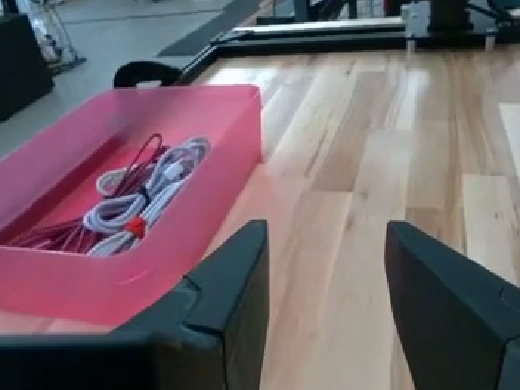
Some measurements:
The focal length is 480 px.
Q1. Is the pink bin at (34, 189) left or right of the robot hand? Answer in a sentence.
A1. Pretty sure it's left.

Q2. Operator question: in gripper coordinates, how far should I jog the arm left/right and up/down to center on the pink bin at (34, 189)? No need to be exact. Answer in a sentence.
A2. Go 10 inches to the left and 4 inches down.

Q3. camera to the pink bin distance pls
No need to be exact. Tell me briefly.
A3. 17 inches from the camera.

